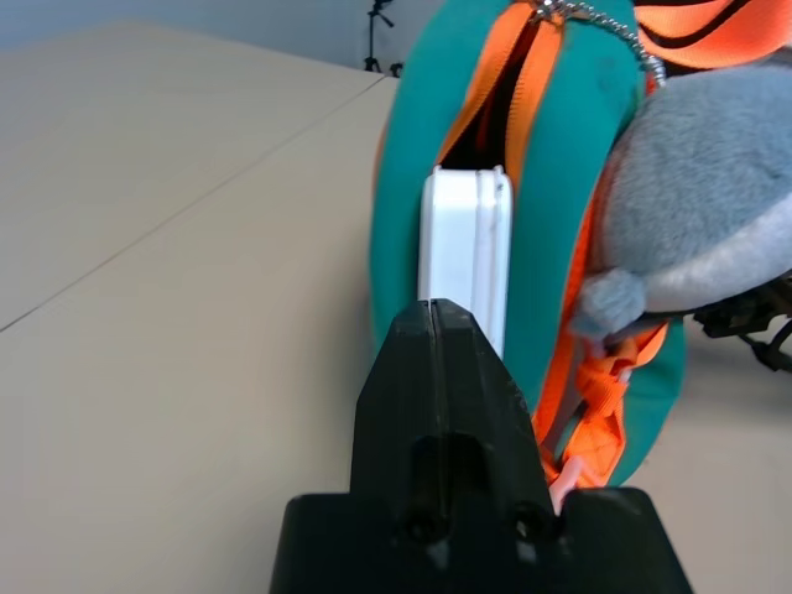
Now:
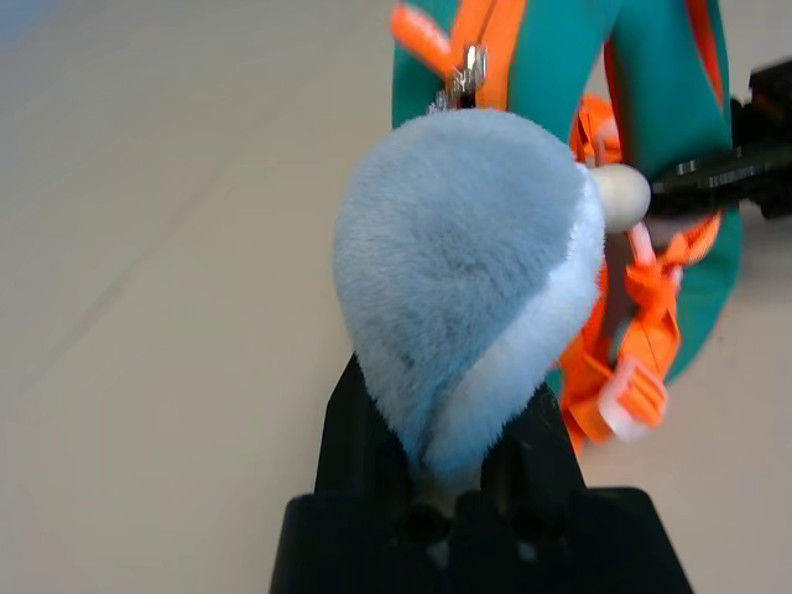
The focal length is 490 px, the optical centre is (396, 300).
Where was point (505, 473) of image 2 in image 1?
on the gripper
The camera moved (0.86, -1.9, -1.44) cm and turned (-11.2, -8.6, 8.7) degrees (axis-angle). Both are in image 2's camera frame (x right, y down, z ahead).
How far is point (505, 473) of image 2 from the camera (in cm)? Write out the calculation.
Match in image 1: it moves with the camera, so can't triangulate
Depth ≈ 8.1 cm
